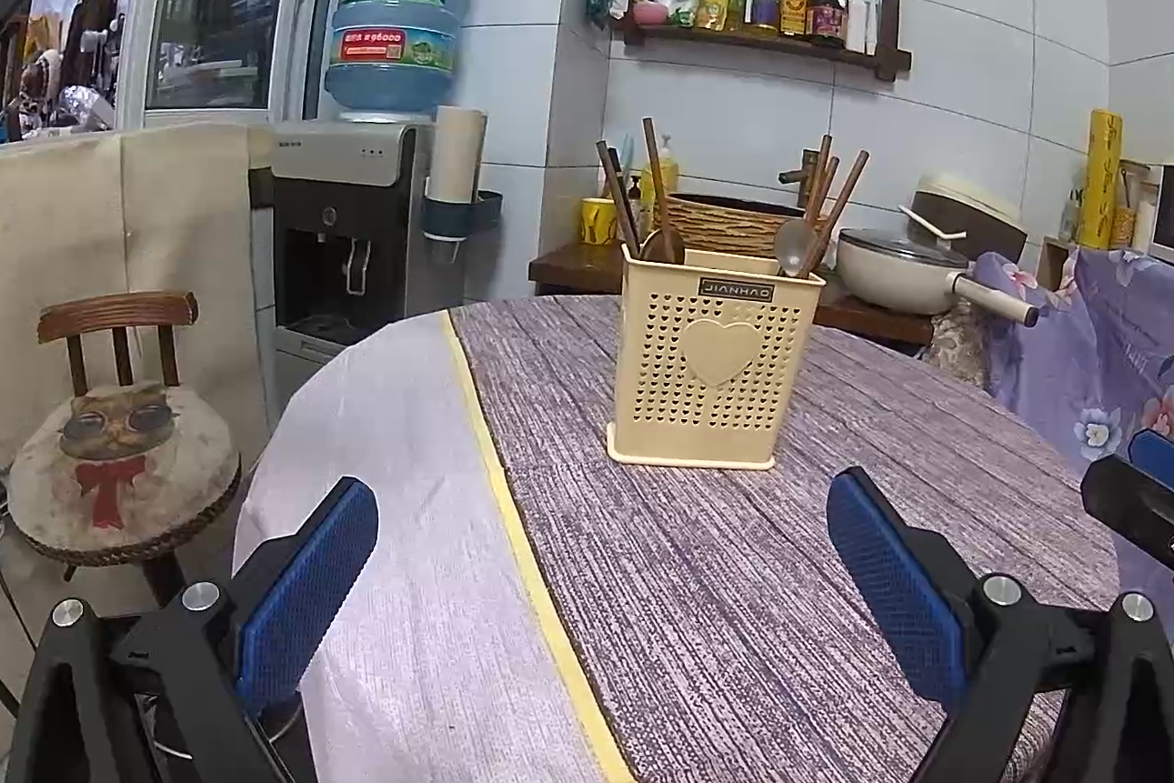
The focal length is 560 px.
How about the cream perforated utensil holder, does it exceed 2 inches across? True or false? true
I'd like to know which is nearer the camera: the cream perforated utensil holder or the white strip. Closer: the white strip
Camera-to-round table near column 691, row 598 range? Somewhere near 10.7 inches.
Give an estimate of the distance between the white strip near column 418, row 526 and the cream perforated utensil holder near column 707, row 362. Approximately 8.6 inches.
